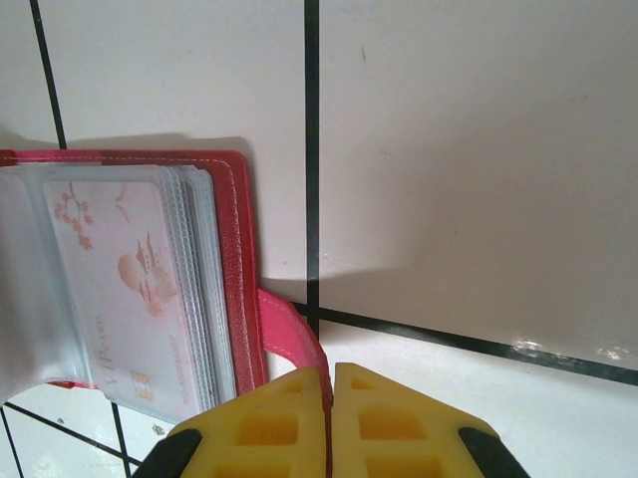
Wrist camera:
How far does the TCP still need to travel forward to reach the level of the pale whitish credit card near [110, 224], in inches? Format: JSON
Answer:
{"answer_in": 1.7}
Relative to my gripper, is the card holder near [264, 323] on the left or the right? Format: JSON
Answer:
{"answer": "left"}
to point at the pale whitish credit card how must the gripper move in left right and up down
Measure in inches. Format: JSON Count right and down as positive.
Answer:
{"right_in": -2.6, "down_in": -0.9}
